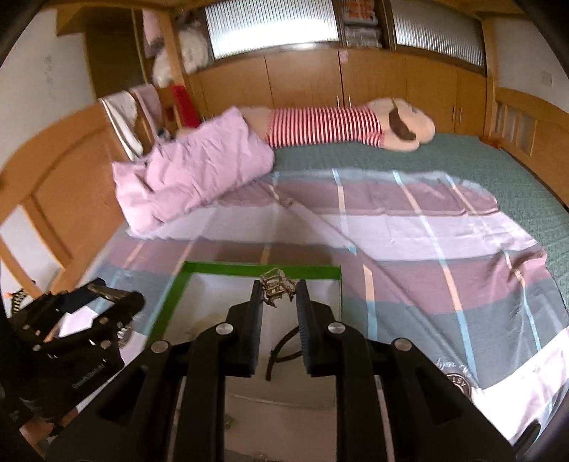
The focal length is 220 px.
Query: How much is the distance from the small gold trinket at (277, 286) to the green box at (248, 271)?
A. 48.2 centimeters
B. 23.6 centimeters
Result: B
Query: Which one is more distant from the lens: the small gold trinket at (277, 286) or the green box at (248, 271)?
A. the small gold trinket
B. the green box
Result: B
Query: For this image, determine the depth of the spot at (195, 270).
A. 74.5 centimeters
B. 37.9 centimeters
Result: B
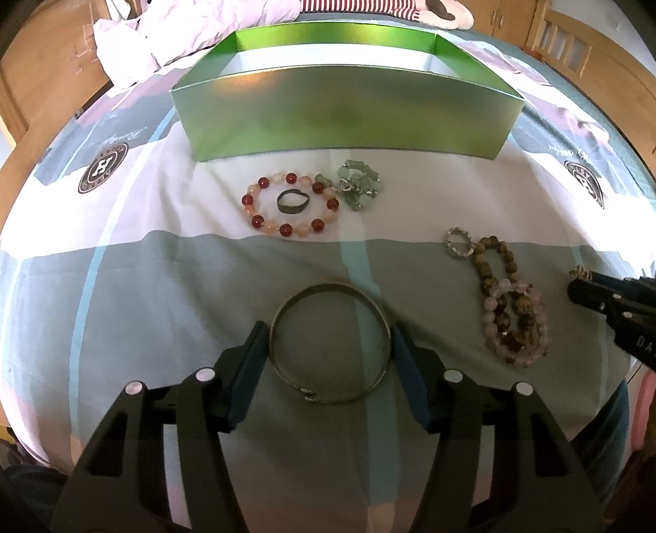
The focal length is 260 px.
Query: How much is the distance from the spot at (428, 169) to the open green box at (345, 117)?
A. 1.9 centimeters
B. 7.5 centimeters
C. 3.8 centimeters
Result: B
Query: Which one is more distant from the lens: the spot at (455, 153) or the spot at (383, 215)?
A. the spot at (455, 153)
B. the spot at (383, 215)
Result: A
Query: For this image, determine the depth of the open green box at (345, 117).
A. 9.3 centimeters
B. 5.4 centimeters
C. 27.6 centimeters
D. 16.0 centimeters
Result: D
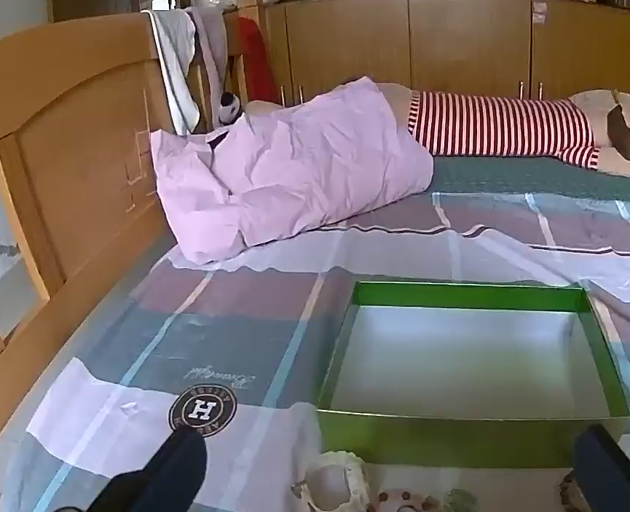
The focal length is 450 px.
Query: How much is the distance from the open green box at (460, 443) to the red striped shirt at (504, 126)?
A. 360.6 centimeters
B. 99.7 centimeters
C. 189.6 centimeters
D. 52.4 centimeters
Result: B
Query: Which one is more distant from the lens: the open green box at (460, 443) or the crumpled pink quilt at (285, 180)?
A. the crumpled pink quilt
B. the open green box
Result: A
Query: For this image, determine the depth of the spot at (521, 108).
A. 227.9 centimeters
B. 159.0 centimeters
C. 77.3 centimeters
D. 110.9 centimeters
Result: D
